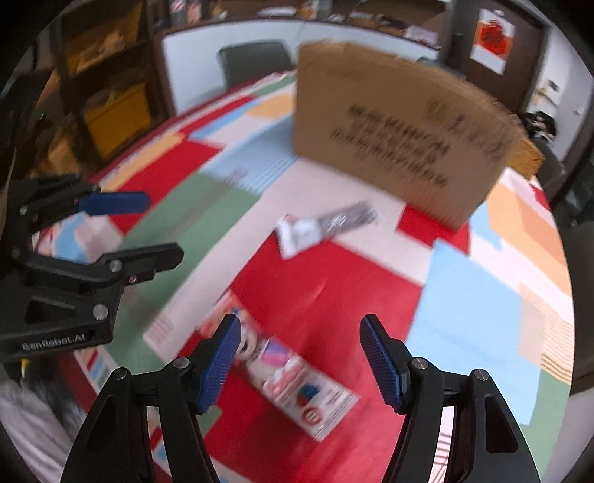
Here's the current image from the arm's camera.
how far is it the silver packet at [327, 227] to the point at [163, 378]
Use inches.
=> 7 in
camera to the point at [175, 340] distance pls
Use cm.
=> 16 cm
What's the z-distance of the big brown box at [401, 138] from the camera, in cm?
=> 18 cm
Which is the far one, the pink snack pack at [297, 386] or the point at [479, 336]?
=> the point at [479, 336]
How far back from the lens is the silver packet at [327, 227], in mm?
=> 205 mm
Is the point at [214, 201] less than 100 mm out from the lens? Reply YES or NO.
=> NO
